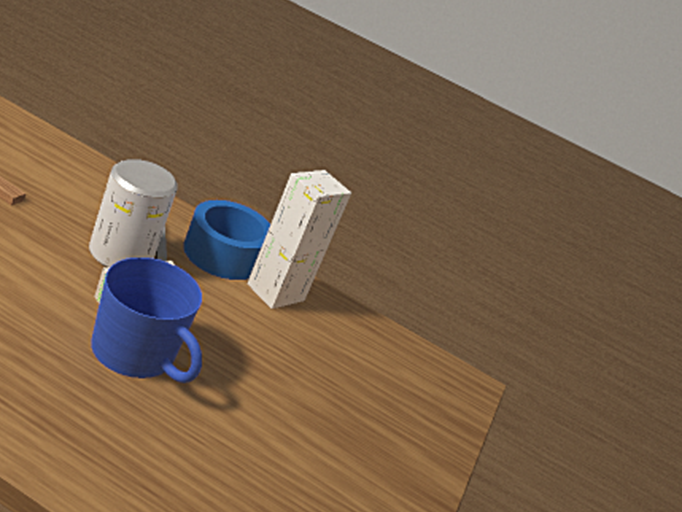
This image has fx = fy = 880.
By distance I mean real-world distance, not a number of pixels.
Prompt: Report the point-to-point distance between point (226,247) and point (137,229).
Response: 116 millimeters

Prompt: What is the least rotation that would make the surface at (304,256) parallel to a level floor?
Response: 90°

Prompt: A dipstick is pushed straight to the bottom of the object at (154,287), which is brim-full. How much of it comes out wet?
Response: 72 millimeters

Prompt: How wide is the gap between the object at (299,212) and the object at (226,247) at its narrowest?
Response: 8 millimeters

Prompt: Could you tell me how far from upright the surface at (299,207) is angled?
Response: 0°

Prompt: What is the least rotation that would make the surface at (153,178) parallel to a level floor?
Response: 0°

